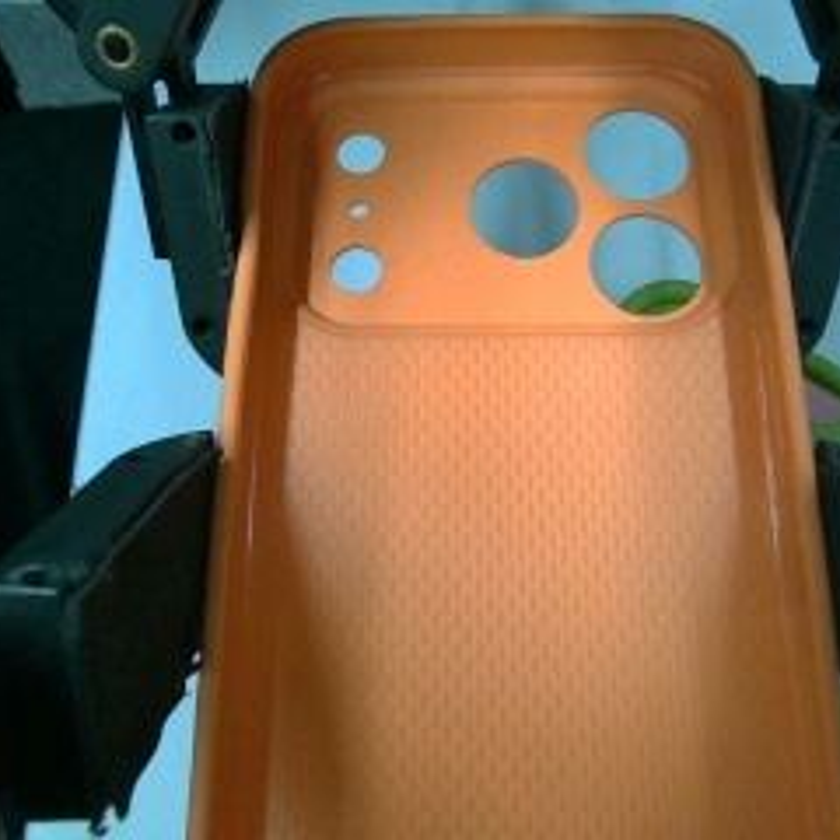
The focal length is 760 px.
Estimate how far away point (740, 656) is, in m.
0.084
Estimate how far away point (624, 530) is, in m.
0.089
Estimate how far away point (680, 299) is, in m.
0.191
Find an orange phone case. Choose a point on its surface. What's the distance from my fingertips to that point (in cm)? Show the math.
Where the fingertips would meet: pixel (494, 464), depth ≈ 11.2 cm
Orange phone case: pixel (519, 656), depth ≈ 8.5 cm
Ahead = object depth - fingertip depth = 8.5 - 11.2 = -2.7 cm
Right of the fingertips ≈ 0.1 cm
Down from the fingertips ≈ 2.0 cm
Total distance = √(ahead² + right² + down²) = √((-2.7)² + 0.1² + 2.0²) = 3.4 cm
